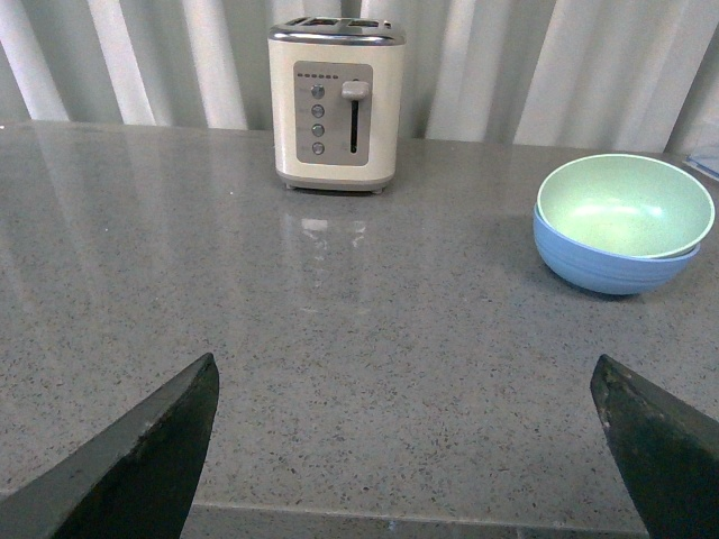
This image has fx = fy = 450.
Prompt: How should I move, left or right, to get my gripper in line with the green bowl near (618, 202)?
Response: right

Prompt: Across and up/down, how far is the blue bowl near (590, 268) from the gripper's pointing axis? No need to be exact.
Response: right 17 centimetres, down 10 centimetres

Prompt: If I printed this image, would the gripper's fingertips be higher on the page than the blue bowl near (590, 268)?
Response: no

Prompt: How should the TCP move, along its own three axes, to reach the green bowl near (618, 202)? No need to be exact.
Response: right 24 centimetres, down 8 centimetres, forward 33 centimetres

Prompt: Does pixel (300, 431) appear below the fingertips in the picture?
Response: yes

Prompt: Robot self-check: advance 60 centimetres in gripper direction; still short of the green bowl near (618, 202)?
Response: no

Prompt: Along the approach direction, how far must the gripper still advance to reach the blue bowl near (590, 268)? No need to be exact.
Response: 23 centimetres

